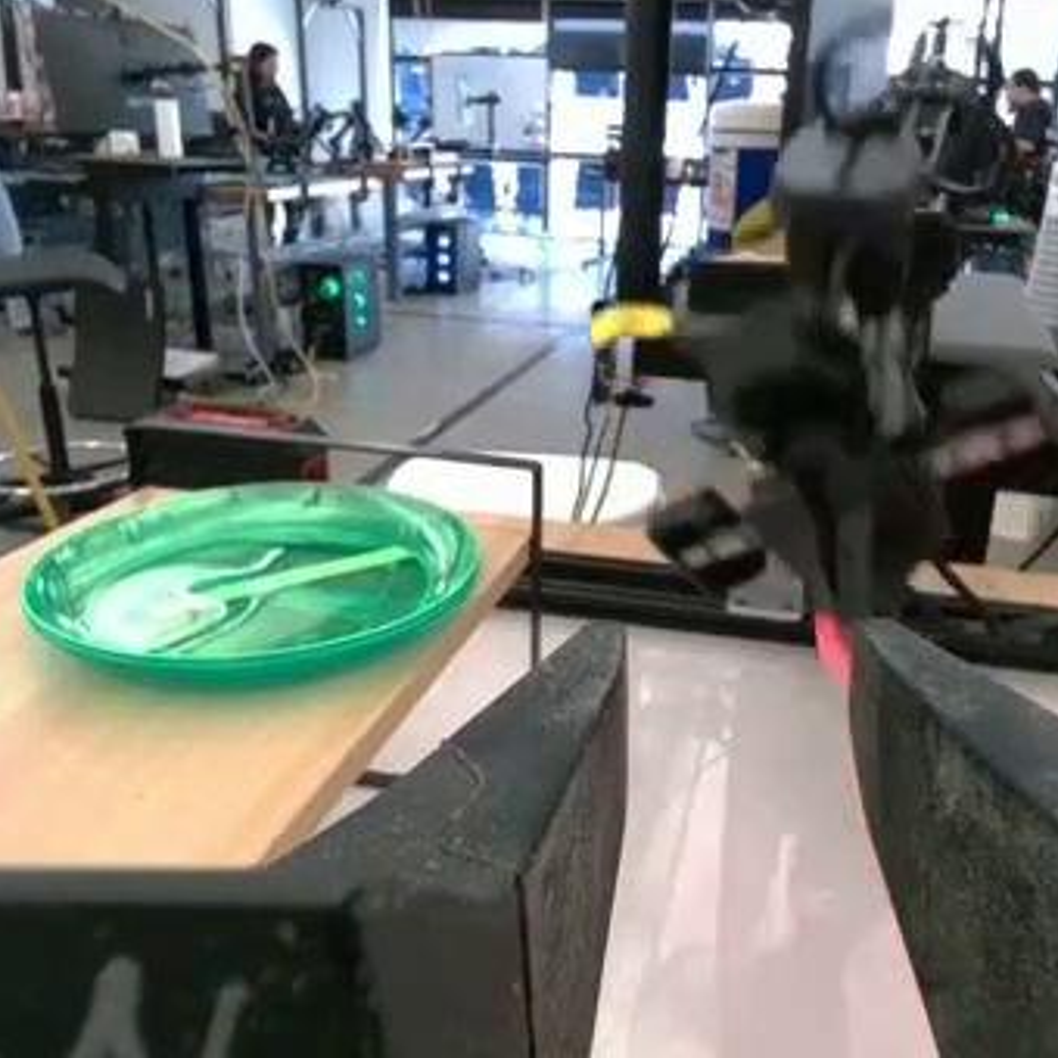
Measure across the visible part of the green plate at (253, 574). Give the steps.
Physical size ~ 15.3 cm
Edge pixels: (23, 585), (474, 585)
Apparent size = 474 - 23 = 451 px
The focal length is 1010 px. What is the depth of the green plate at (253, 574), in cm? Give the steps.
Distance from the camera = focal length * physical size / apparent size = 1010 * 15.3 / 451 = 34.3 cm
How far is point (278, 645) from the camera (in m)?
0.331
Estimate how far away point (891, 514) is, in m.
0.407
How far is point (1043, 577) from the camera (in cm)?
77.0
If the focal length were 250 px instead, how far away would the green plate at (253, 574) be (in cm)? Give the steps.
Distance from the camera = focal length * physical size / apparent size = 250 * 15.3 / 451 = 8.5 cm
